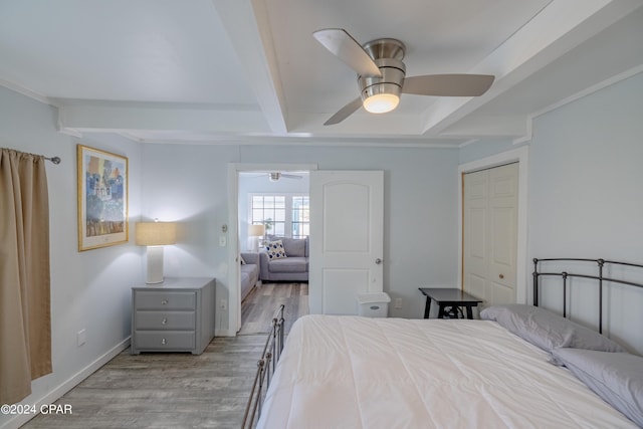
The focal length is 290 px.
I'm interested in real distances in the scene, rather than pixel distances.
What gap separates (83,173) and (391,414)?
3016 millimetres

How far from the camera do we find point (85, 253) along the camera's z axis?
2613mm

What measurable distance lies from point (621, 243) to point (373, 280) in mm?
2152

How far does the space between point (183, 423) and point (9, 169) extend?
6.71ft

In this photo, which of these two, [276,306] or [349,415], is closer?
[349,415]

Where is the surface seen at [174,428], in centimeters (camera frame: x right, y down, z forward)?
(-101, 148, 199)

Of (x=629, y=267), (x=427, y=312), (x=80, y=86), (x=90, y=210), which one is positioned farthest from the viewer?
(x=427, y=312)

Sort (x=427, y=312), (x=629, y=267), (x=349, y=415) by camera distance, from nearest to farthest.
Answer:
(x=349, y=415)
(x=629, y=267)
(x=427, y=312)

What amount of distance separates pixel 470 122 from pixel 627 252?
1393 millimetres

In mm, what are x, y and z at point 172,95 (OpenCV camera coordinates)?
(-1114, -885, 2154)

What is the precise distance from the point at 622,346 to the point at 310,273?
257 cm

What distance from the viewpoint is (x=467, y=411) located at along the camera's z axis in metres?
1.22

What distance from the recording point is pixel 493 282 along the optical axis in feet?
9.53

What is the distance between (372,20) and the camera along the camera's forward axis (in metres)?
1.30

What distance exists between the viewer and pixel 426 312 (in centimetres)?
327

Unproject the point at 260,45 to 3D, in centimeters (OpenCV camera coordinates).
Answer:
(-26, -71, 121)

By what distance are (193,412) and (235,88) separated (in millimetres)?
2389

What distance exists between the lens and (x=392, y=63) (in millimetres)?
1473

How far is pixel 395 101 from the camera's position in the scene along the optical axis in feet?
4.72

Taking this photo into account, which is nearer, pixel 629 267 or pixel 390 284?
pixel 629 267

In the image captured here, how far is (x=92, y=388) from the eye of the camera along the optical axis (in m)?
2.45

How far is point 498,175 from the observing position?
2.85 metres

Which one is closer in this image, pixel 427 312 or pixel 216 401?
pixel 216 401
